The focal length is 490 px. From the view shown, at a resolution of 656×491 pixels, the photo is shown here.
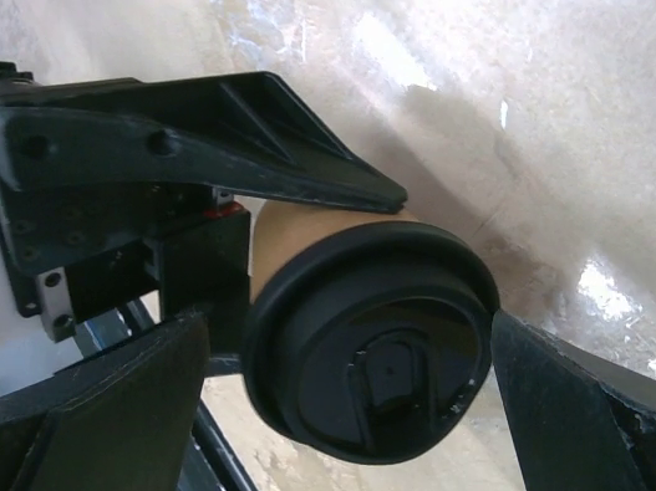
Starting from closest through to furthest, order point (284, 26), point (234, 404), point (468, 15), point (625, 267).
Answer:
point (625, 267)
point (468, 15)
point (284, 26)
point (234, 404)

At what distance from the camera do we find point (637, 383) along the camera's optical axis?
0.277ft

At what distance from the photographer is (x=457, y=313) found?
0.15 metres

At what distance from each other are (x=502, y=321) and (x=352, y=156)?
78mm

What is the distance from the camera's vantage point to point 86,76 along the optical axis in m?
0.41

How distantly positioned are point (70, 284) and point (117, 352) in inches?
4.21

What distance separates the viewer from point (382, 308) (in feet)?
0.45

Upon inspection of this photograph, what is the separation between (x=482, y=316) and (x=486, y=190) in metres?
0.08

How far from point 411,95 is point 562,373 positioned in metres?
0.15

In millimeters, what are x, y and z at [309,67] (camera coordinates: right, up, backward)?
(-9, 91, -255)

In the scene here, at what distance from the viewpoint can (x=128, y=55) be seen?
1.192 ft

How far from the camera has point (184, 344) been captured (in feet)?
0.42

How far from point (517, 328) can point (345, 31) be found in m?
0.17

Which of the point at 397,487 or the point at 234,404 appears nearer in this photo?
the point at 397,487

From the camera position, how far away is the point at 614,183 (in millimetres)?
172

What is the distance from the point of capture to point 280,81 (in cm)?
19.5

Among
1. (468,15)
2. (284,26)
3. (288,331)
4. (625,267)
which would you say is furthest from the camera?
(284,26)

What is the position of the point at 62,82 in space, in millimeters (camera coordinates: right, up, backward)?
(-232, 143, -443)

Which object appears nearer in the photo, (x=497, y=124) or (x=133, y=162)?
(x=133, y=162)

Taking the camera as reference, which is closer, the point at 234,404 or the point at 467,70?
the point at 467,70

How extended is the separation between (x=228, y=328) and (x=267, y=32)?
6.29 inches

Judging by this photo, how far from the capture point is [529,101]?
0.19 metres

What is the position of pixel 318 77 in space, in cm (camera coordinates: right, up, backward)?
(-0.5, 8.5, -25.3)
